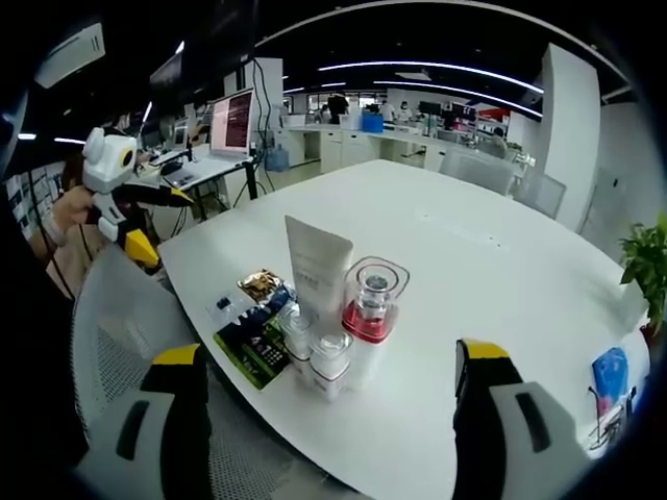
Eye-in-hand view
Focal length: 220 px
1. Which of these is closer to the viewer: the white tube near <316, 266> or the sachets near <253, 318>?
The white tube.
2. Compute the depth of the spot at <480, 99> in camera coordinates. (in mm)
3429 millimeters.
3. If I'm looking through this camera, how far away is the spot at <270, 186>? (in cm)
283.5 centimeters.
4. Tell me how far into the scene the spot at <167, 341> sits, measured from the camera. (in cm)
24.9 centimeters.
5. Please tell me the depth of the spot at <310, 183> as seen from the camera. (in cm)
78.7 centimeters.
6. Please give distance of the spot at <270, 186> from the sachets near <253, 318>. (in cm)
280.4 centimeters.
